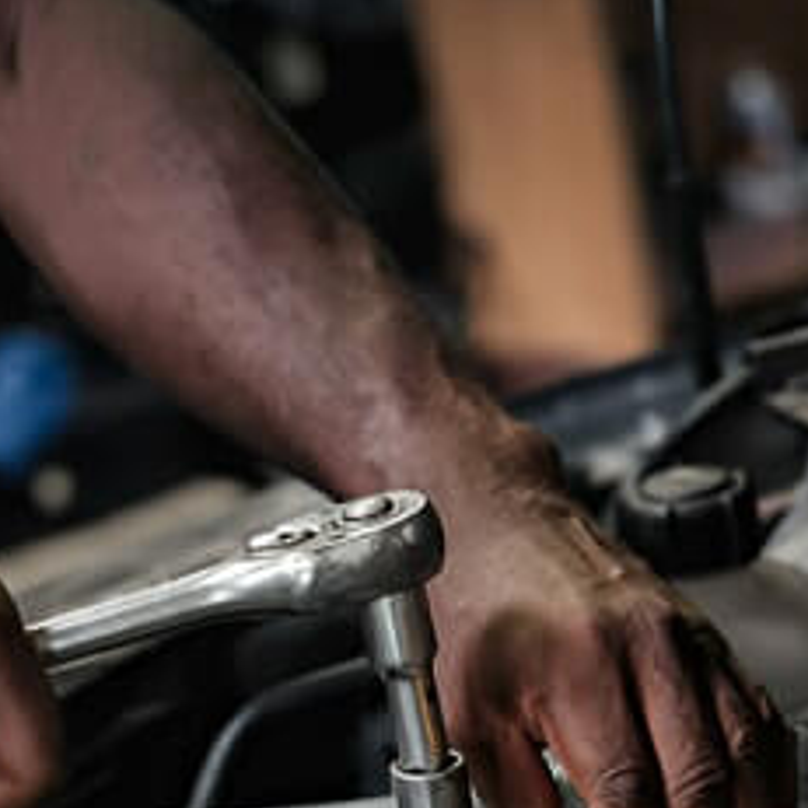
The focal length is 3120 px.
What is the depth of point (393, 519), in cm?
92.3
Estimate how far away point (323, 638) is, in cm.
122.8
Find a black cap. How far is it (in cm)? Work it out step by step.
Location: (690, 519)
Endpoints: (617, 512), (757, 522)
Size in the image = √((757 - 617)² + (522 - 512)²) = 140 px
Real size ≈ 5.1 cm
Distance from the camera = focal length · real size / size in the image = 3120 · 5.1 / 140 = 113.7 cm
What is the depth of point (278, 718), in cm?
118.8
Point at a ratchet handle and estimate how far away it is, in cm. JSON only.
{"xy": [246, 582], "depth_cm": 91.7}
